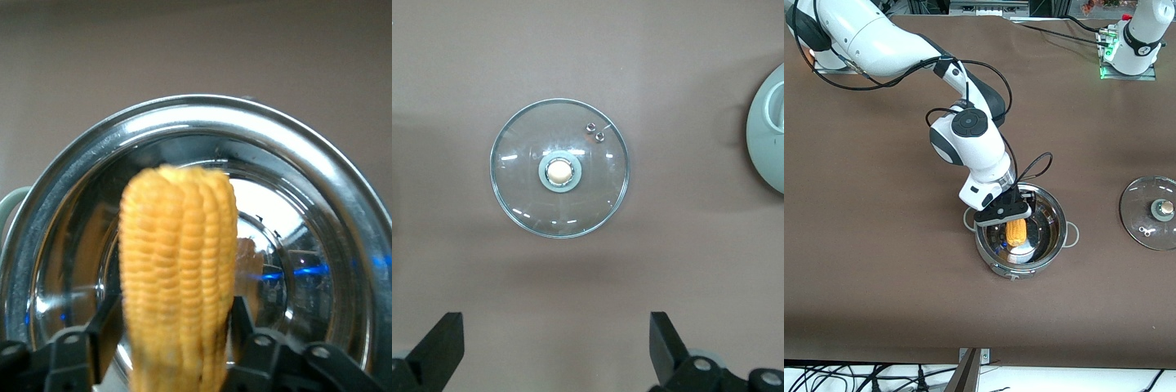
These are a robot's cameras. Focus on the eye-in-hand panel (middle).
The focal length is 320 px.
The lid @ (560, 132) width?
about 23.9 cm

